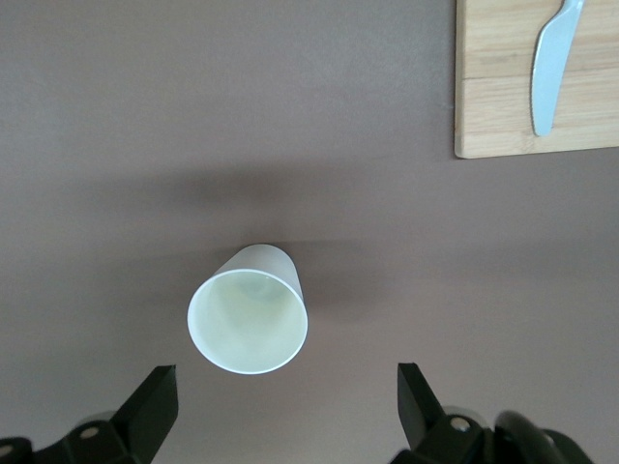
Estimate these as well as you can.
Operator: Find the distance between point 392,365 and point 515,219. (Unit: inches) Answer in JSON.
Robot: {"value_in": 6.5}
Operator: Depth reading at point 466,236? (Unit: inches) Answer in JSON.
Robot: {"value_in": 12.0}
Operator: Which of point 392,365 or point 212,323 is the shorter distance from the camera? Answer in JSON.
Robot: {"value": "point 212,323"}
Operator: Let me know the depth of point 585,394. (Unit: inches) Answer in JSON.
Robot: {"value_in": 13.8}
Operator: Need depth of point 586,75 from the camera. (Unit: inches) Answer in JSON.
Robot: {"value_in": 10.2}
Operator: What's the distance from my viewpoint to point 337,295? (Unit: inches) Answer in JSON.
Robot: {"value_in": 12.5}
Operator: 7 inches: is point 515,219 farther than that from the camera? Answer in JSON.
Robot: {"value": true}
